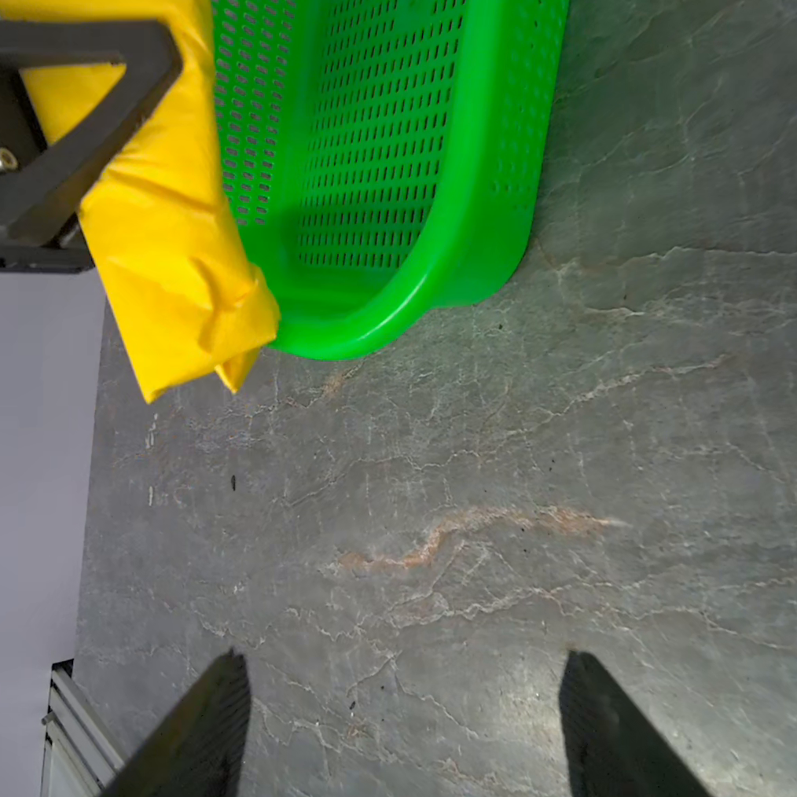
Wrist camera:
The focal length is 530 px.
tool tip to the green basket at (387, 34) along axis: 30.4 cm.
up-down alignment to the green basket at (387, 34), tool frame: Up 11.8 cm.
